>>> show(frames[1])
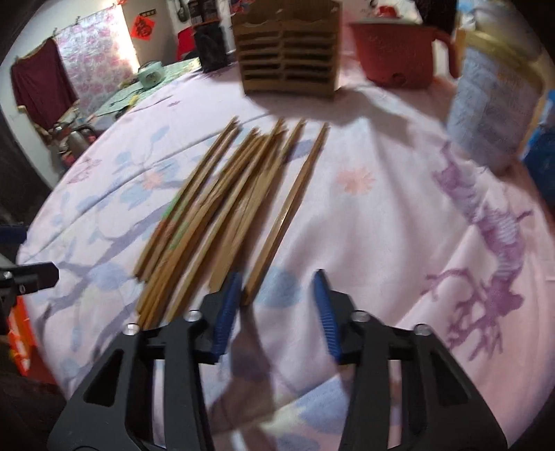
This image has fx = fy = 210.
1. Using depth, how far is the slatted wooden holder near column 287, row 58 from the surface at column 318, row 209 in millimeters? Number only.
220
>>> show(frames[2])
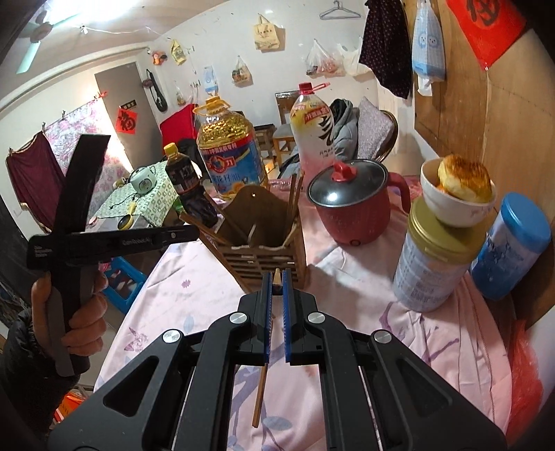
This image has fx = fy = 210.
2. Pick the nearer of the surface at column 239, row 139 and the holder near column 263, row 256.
holder near column 263, row 256
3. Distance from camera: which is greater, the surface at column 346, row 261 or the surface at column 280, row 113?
surface at column 280, row 113
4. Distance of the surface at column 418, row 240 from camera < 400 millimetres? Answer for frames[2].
yes
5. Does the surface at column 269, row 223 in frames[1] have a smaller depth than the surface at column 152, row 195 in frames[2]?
yes
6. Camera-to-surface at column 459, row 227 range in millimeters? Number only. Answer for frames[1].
136
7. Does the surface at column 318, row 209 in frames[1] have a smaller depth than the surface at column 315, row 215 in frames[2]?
yes
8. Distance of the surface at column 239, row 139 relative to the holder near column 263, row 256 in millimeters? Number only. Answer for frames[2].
313
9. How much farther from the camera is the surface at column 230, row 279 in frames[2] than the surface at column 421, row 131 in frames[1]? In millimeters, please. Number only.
242
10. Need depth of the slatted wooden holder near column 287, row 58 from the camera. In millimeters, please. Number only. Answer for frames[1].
225
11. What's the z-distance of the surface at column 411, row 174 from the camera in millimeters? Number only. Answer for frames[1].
172
